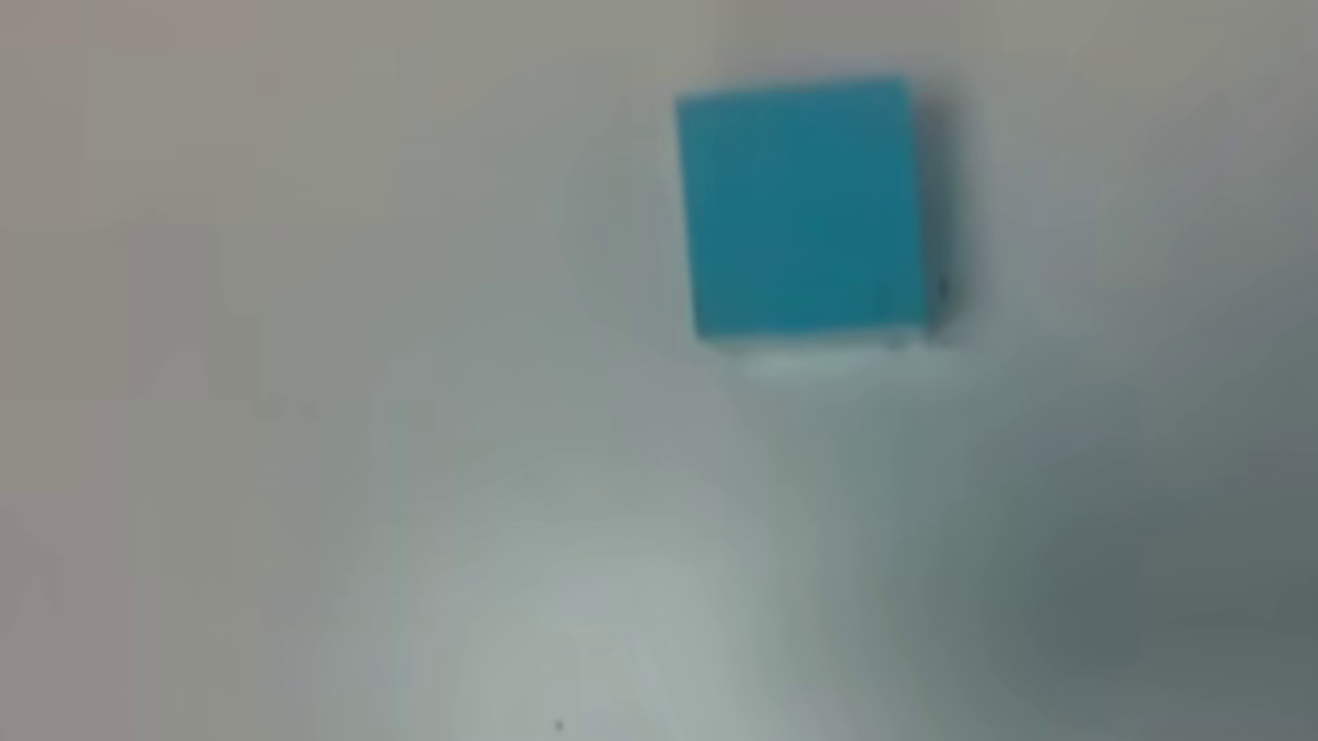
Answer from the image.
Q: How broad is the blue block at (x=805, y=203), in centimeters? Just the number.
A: 4.1
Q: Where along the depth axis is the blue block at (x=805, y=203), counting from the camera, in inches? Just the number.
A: 11.1
